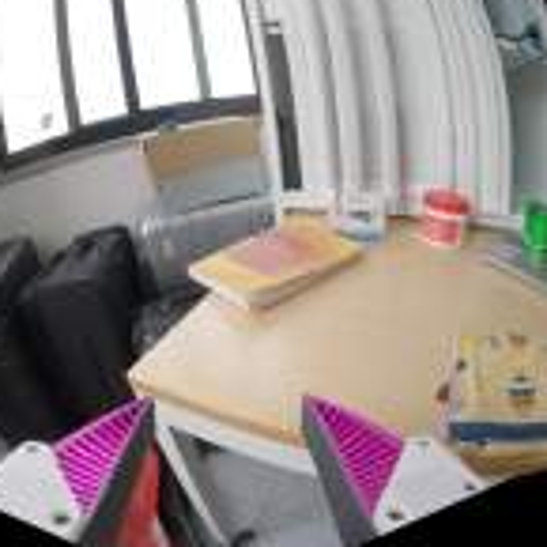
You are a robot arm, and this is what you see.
> Find the distance between the wooden tabletop at (364,314) and the camera. Use a full sentence.
From the viewpoint of this photo, the wooden tabletop at (364,314) is 0.400 meters away.
> How far from the camera would you say the spot at (420,318) is? Use a full sentence.
The depth of the spot at (420,318) is 0.381 meters.
> Tell me how far into the scene the spot at (371,465) sits, measured from the camera. Use a full sentence.
The distance between the lens and the spot at (371,465) is 0.091 meters.
